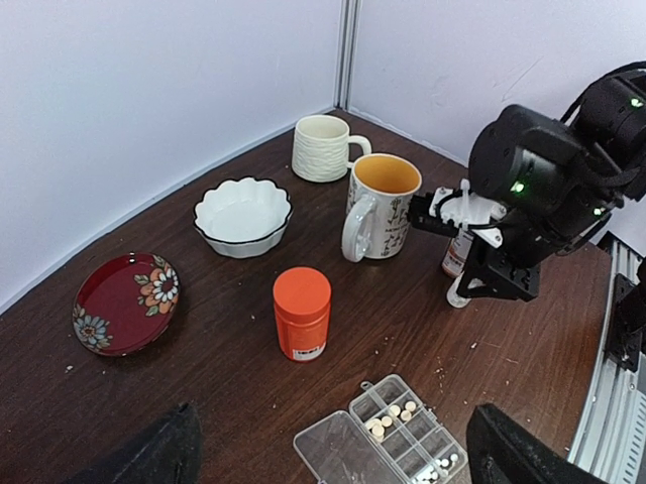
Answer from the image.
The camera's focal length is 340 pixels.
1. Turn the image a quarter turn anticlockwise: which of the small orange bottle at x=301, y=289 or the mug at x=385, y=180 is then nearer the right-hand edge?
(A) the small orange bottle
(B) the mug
(A) the small orange bottle
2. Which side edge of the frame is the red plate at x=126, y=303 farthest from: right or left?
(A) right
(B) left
(A) right
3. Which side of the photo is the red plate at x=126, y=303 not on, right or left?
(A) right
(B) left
(A) right
